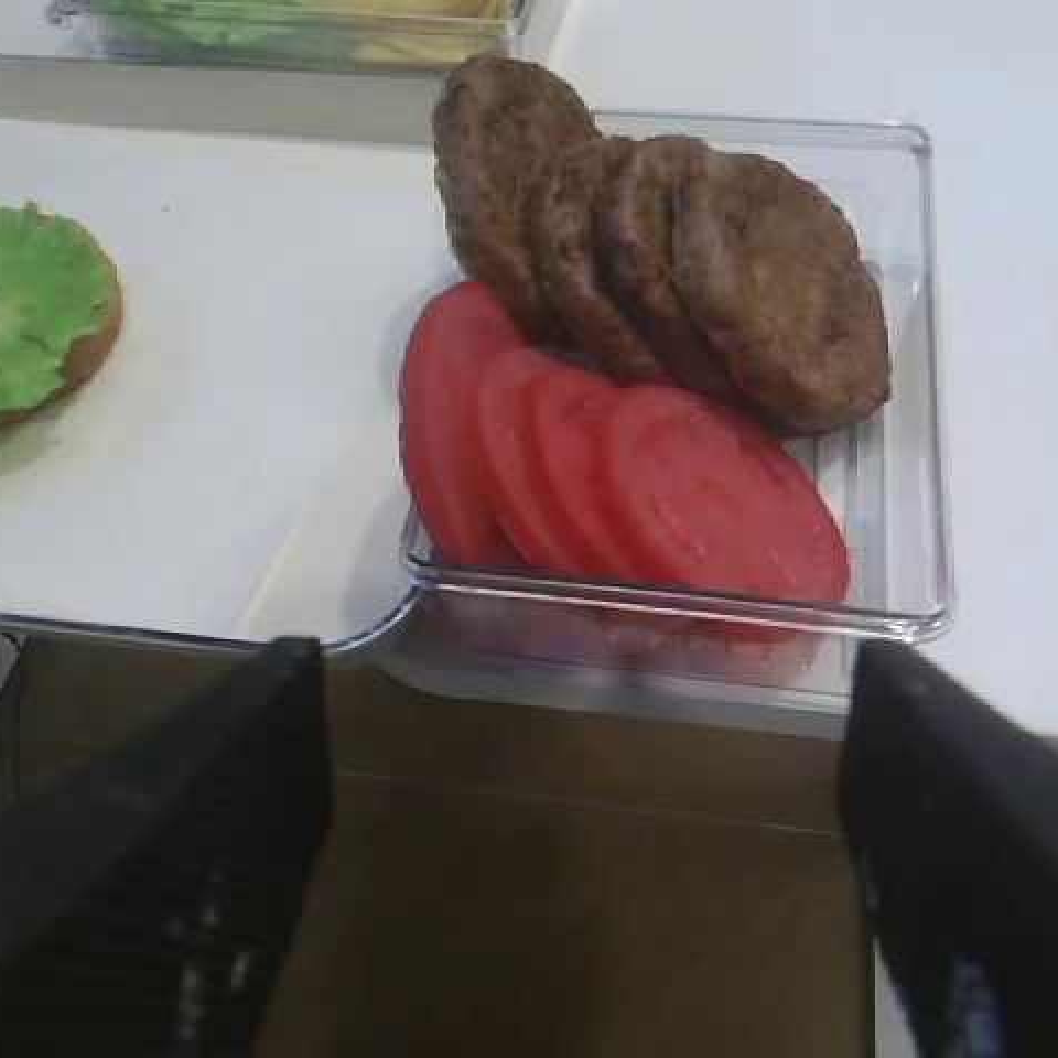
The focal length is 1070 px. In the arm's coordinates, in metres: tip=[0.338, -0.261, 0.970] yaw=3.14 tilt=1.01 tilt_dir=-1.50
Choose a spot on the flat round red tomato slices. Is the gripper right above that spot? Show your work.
Flat round red tomato slices: at (629, 472)
Spot straight below the gripper: (656, 999)
Error right in the picture ≈ 0.000 m
Error up in the picture ≈ 0.113 m
Picture right, in the arm's axes = (cos(yaw), sin(yaw)) = (cos(3.14), sin(3.14)) = (-1.000, 0.002)
Picture up, in the arm's axes = (-sin(yaw), cos(yaw)) = (-0.002, -1.000)
Move = error right * picture right + error up * picture up = 0.000 * (-1.000, 0.002) + 0.113 * (-0.002, -1.000) = (0.000, -0.113) m
Goal = tip + move = (0.338, -0.261) + (0.000, -0.113) = (0.338, -0.374) m
Length of the move = sqrt(0.000^2 + (-0.113)^2) = 0.113 m
Lined up (within 0.02 m)? 0.113 >= 0.02, so no
